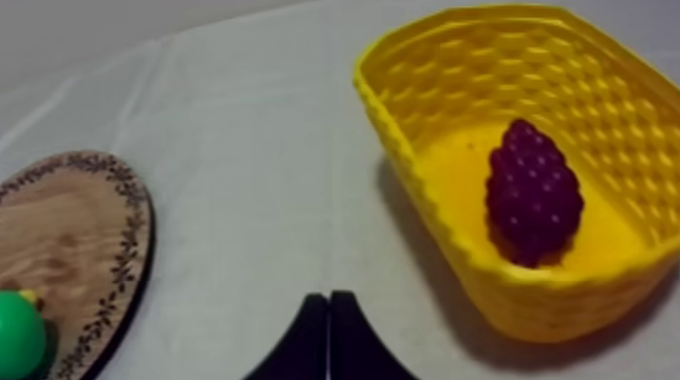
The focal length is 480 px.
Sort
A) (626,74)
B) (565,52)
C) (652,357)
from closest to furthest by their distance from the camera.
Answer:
(652,357), (626,74), (565,52)

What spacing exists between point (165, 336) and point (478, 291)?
208mm

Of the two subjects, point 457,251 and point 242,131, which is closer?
point 457,251

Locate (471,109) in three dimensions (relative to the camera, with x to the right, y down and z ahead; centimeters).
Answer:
(10.6, -6.6, 37.8)

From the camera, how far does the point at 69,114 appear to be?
52.8cm

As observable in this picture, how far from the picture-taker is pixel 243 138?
0.432 m

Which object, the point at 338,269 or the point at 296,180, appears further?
the point at 296,180

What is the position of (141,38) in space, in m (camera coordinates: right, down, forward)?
(-0.282, -0.216, 0.620)

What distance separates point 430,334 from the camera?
0.900 ft

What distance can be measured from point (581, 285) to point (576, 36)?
8.58 inches

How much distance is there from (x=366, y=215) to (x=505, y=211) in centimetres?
10.3

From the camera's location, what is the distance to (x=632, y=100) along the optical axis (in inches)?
10.94

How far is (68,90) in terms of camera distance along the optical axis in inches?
22.46

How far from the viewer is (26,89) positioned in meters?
0.613

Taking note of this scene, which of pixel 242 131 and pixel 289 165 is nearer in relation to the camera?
pixel 289 165

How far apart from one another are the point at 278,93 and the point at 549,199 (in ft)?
0.954

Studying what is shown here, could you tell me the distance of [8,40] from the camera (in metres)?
0.591

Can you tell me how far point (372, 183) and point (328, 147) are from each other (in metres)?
0.058

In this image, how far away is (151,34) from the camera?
61.7 cm

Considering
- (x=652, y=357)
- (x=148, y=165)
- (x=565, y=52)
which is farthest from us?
(x=148, y=165)

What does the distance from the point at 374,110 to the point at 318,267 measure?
11.8 cm

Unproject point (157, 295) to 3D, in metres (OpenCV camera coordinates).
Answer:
(-0.131, 0.075, 0.324)

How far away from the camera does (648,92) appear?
0.855 feet
